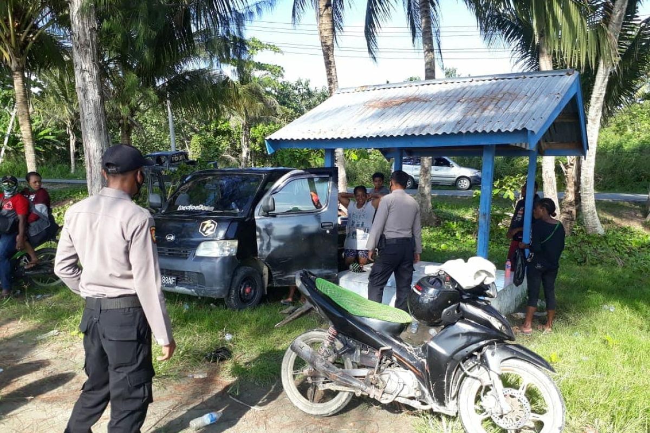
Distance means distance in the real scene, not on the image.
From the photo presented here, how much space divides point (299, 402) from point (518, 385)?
1.63 m

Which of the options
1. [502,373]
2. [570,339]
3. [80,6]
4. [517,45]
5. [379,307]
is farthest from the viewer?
[517,45]

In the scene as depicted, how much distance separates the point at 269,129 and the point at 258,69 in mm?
7864

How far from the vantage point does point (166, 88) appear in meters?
14.0

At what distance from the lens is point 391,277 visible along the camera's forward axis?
22.5 feet

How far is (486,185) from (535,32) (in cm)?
382

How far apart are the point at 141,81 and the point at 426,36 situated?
751 centimetres

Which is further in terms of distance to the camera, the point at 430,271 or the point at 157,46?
the point at 157,46

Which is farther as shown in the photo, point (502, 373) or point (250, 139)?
point (250, 139)

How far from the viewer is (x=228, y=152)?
27.4 meters

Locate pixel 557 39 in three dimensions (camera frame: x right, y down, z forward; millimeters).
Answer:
(4019, -3062, 8656)

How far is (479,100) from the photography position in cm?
689

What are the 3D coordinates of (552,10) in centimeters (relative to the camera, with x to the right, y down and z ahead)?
(377, -342, 830)

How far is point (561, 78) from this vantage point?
22.4ft

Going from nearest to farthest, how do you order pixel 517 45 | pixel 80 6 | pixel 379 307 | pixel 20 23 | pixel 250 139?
pixel 379 307, pixel 80 6, pixel 20 23, pixel 517 45, pixel 250 139

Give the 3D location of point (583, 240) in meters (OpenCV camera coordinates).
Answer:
(5.68, 0.52, 11.01)

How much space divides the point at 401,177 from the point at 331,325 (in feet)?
7.52

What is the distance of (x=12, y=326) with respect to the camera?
5.75 meters

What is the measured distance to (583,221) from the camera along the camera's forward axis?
12.3 meters

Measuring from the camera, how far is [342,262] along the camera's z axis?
7.51 metres

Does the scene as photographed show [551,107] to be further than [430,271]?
Yes

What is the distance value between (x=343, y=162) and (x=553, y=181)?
4.99 meters

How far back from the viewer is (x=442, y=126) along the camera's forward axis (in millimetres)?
6129
